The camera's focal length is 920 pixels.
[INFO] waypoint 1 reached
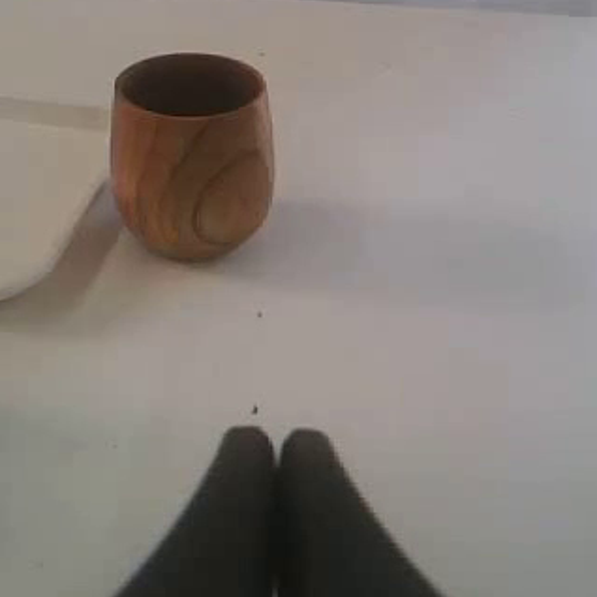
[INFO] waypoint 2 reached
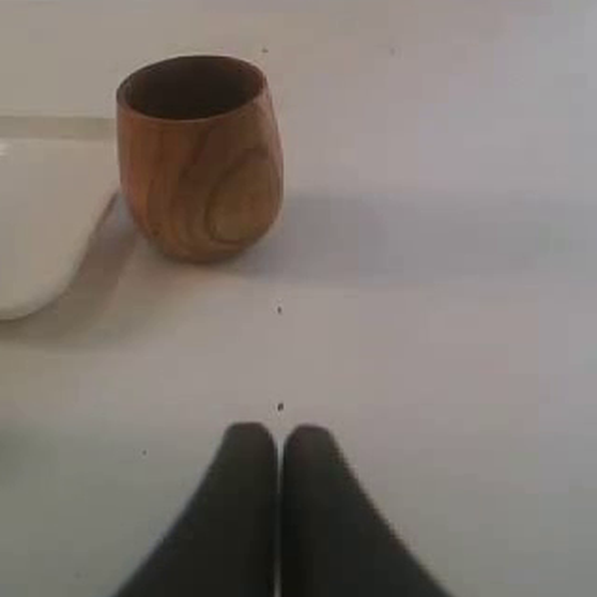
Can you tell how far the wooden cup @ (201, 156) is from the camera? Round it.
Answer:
About 39 centimeters from the camera.
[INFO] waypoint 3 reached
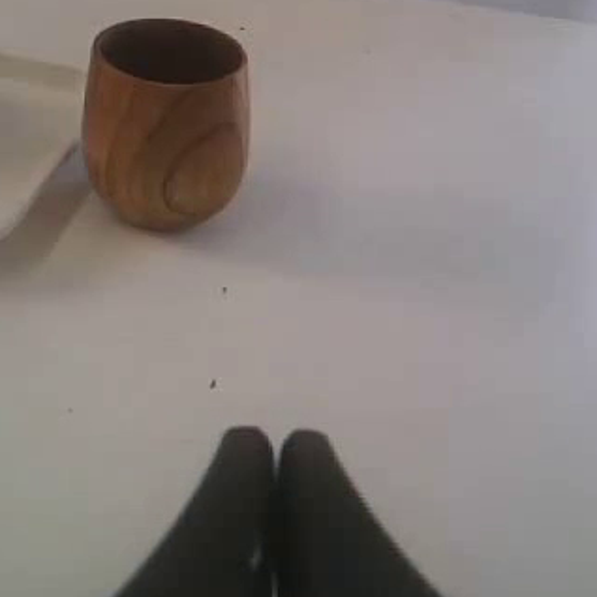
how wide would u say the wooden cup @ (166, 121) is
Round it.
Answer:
Around 7 centimeters, I'd say.
